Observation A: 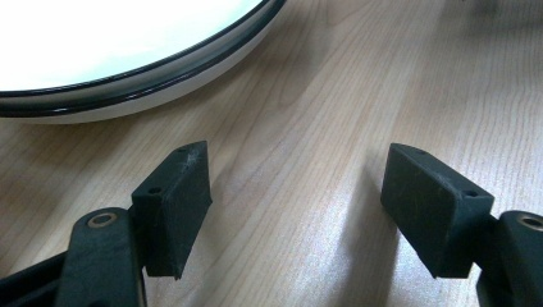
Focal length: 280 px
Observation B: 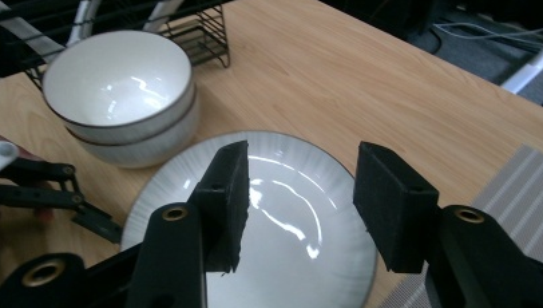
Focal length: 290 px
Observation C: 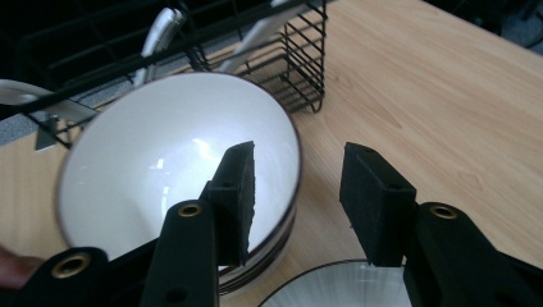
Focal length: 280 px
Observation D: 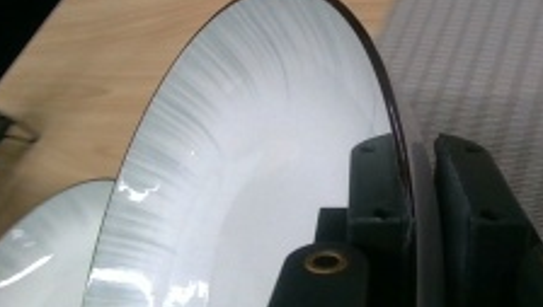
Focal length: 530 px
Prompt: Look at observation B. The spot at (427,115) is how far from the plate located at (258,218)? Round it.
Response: approx. 24 centimetres

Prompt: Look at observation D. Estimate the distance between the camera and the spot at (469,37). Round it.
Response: approx. 26 centimetres

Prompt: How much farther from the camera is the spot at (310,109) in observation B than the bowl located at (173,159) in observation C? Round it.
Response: 17 centimetres

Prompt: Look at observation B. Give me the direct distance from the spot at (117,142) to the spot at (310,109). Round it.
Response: approx. 21 centimetres

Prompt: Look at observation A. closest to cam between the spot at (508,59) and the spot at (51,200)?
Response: the spot at (51,200)

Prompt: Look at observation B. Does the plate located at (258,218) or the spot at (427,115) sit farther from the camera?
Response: the spot at (427,115)

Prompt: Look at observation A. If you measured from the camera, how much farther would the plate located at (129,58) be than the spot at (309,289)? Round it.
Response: approx. 3 centimetres

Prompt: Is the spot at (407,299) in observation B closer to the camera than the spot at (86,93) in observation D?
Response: yes

